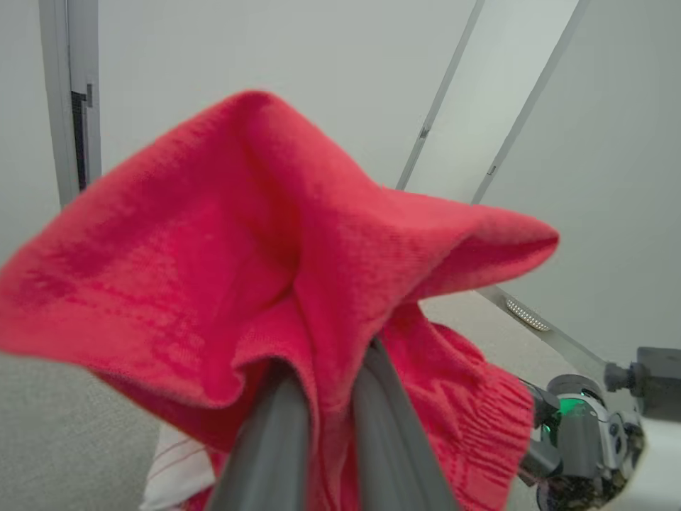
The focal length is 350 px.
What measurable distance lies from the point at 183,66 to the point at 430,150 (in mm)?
938

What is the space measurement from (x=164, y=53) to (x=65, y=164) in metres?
0.24

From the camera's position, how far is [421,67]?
1.06 metres

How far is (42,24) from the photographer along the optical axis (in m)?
0.45

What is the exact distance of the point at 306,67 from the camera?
785 mm

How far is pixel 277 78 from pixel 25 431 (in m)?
0.72

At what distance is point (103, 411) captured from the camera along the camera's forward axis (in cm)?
28.1

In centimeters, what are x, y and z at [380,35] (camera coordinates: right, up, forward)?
(10.2, 55.3, 88.7)

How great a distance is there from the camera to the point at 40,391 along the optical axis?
0.922 ft

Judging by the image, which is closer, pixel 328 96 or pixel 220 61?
pixel 220 61

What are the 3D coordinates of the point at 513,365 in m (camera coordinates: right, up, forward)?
(0.272, -0.173, 0.537)

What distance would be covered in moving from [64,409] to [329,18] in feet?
2.72

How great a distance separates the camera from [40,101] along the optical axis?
1.620 ft

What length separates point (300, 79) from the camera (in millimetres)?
786

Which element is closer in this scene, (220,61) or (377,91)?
(220,61)

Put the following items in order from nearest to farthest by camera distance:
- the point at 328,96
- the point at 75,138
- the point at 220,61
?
the point at 75,138 → the point at 220,61 → the point at 328,96

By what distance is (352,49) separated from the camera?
84.4 centimetres

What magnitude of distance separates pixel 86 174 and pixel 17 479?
51.6 cm

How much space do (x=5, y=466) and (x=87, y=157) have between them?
50.8cm

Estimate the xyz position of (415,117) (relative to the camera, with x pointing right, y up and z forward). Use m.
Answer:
(0.247, 0.453, 1.158)

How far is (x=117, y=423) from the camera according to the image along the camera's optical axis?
0.28 m

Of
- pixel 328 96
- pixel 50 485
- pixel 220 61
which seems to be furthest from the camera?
pixel 328 96

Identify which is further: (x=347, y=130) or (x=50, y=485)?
(x=347, y=130)
